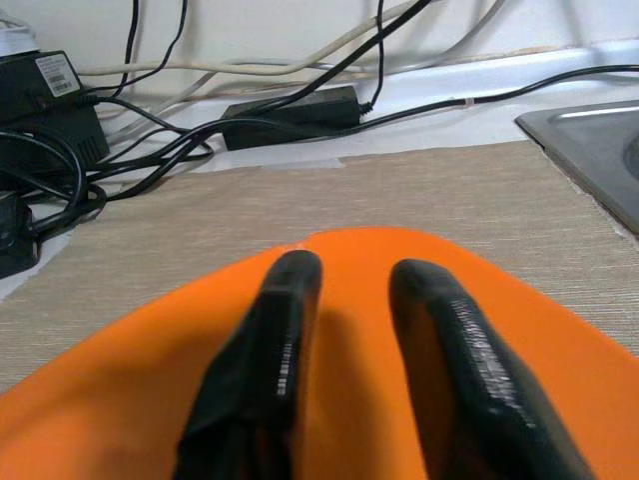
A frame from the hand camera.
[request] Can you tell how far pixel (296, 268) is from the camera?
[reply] approximately 9.1cm
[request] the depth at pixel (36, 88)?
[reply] approximately 37.5cm
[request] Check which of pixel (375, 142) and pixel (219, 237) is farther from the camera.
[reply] pixel (375, 142)
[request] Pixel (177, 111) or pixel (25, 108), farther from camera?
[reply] pixel (177, 111)
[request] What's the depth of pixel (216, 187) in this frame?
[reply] approximately 32.8cm
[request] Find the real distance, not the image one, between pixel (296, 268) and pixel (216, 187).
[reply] approximately 25.5cm
